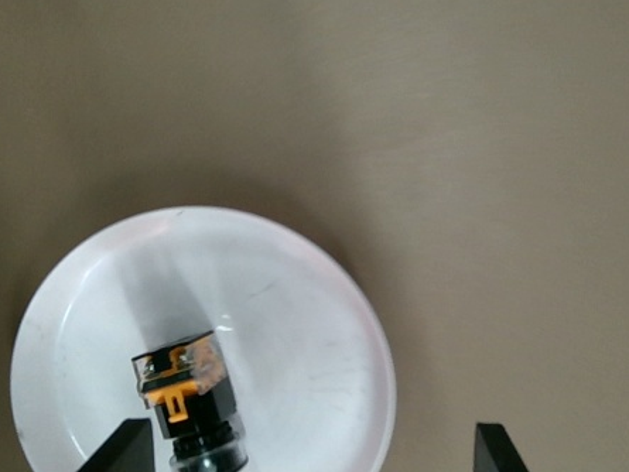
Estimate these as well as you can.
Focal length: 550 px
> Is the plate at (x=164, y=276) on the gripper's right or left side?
left
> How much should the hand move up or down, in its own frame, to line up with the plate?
up by 2.7 centimeters
